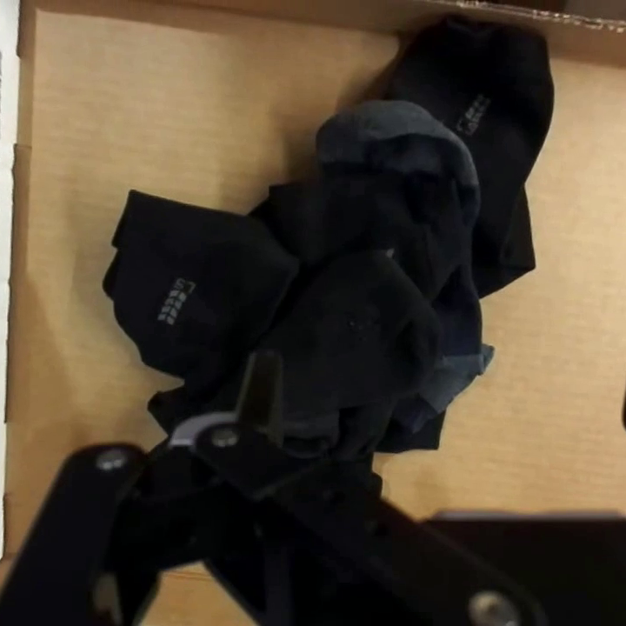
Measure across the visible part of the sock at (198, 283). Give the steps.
Physical size ≈ 8.8 cm
Edge pixels: (177, 376), (215, 210)
Apparent size = √((215 - 177)² + (376 - 210)²) = 170 px
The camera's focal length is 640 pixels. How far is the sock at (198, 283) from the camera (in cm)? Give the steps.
Distance from the camera = focal length · physical size / apparent size = 640 · 8.8 / 170 = 33.1 cm
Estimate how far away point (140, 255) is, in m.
0.309
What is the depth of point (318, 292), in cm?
30.1
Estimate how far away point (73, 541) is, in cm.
8.9
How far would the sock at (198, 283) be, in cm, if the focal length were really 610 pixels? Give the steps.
Distance from the camera = focal length · physical size / apparent size = 610 · 8.8 / 170 = 31.6 cm
